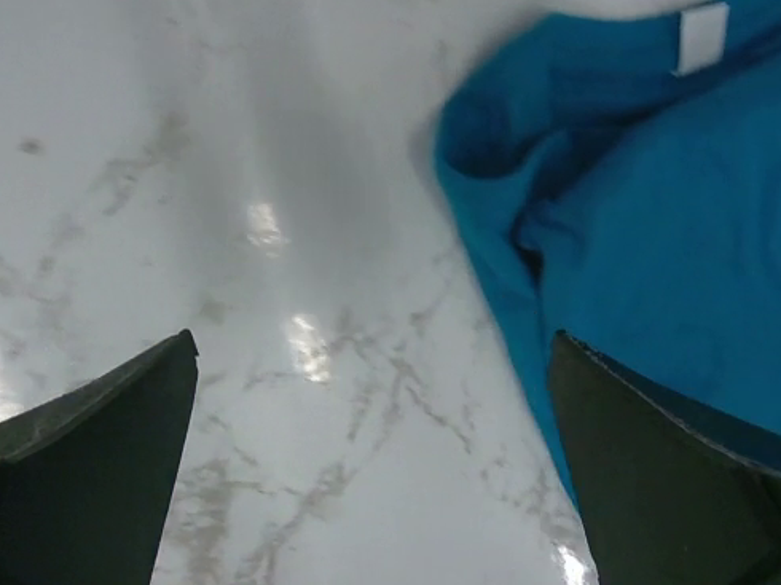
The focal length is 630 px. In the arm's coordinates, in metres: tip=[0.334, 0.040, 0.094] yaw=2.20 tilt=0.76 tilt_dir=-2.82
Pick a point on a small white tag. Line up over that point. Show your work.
Small white tag: at (702, 37)
Where the gripper would land: (310, 289)
Offset right in the image ≈ 0.160 m
Offset up in the image ≈ 0.095 m
Image right, in the arm's axes = (cos(yaw), sin(yaw)) = (cos(2.20), sin(2.20)) = (-0.589, 0.808)
Image up, in the arm's axes = (-sin(yaw), cos(yaw)) = (-0.808, -0.589)
Move = offset right × image right + offset up × image up = 0.160 × (-0.589, 0.808) + 0.095 × (-0.808, -0.589) = (-0.171, 0.073) m
Goal = tip + move = (0.334, 0.040) + (-0.171, 0.073) = (0.163, 0.113) m
Length of the move = √((-0.171)² + 0.073²) = 0.186 m
Lined up before the move (within 0.02 m)? 0.186 ≥ 0.02, so no
